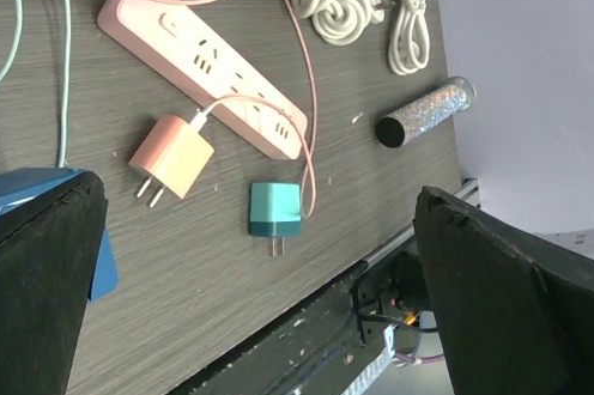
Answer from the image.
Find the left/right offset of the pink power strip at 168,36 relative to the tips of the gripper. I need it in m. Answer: left: 0.066 metres
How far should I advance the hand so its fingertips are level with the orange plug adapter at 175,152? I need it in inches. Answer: 5.0 inches
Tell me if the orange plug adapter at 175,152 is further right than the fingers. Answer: no
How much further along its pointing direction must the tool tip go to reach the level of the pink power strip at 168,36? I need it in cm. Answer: 18.9 centimetres
